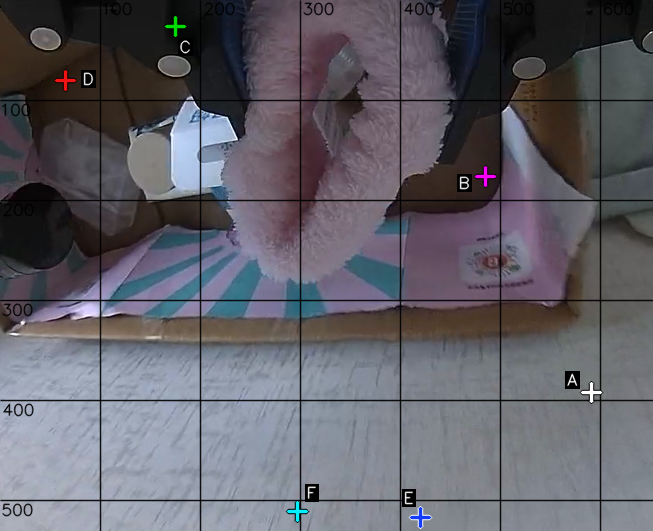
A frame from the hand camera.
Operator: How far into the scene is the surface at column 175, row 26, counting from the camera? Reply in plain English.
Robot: The distance from the camera to the surface at column 175, row 26 is 2.9 in.
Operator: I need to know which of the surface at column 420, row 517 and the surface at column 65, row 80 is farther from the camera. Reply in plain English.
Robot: Of the surface at column 420, row 517 and the surface at column 65, row 80, the one farther from the camera is the surface at column 65, row 80.
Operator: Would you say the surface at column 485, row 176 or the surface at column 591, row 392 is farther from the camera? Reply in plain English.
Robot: In this photo, of the surface at column 485, row 176 and the surface at column 591, row 392, the more distant one is the surface at column 485, row 176.
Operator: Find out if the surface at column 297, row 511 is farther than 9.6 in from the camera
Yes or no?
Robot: no
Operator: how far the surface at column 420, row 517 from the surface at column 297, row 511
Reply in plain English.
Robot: A straight line from the surface at column 420, row 517 to the surface at column 297, row 511 would be 1.4 in long.
